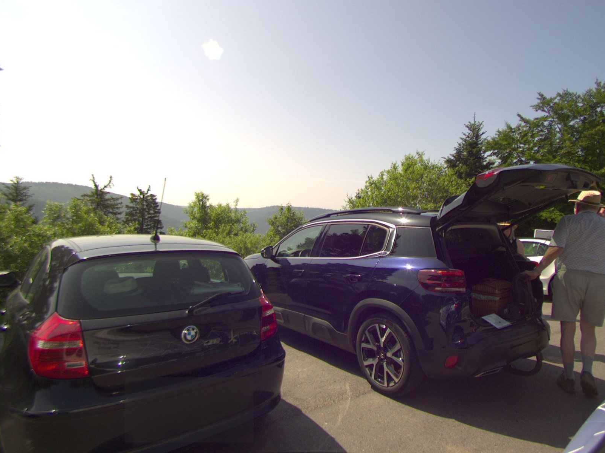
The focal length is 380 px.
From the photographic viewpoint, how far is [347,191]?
23.0 m

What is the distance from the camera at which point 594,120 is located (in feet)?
68.1

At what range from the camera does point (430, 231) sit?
11.2 feet

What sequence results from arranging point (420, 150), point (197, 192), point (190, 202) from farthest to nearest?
point (420, 150)
point (190, 202)
point (197, 192)

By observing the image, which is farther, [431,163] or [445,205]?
[431,163]

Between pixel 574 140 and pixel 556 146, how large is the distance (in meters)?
2.81

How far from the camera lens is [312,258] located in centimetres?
436

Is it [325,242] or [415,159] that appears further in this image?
[415,159]

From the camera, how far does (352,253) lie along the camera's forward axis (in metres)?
4.20

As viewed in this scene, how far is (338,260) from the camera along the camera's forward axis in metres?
3.98

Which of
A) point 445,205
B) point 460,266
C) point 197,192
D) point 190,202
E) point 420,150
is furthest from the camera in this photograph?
point 420,150

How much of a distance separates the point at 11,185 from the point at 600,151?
105ft

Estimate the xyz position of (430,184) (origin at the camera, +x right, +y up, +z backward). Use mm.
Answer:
(6907, 2164, -20046)

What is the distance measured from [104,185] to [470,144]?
52704 millimetres

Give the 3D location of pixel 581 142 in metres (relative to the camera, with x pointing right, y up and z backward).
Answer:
(14.11, 4.06, -18.68)

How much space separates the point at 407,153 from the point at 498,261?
66.3 ft

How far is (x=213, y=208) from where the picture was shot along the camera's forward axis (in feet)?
65.0

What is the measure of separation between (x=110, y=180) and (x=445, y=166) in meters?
51.8

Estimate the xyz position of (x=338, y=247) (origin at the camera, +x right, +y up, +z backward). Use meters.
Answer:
(0.42, -0.23, -4.28)

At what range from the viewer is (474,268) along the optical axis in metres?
4.17

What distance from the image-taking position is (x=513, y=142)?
70.6 ft

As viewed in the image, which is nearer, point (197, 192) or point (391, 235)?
point (391, 235)

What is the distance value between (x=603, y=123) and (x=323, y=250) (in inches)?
902
